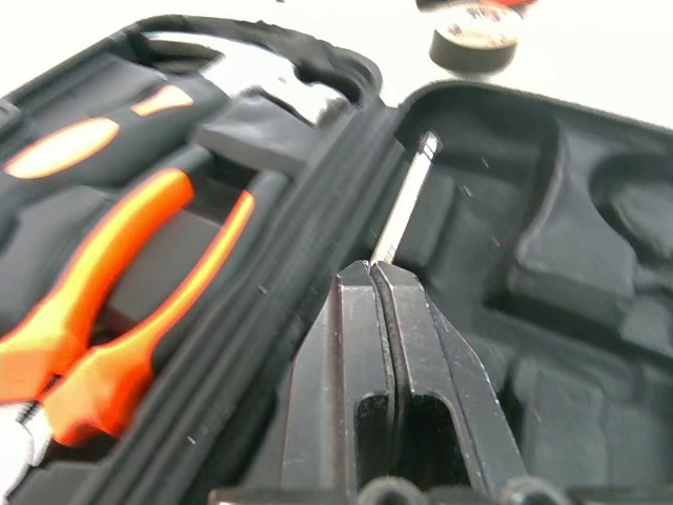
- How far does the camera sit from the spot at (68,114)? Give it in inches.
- approximately 7 in
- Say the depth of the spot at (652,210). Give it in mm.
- approximately 147 mm
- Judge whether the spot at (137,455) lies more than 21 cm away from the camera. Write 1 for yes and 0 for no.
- 0
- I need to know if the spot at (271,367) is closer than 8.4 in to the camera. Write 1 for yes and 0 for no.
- 1
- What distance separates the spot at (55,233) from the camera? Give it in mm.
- approximately 134 mm
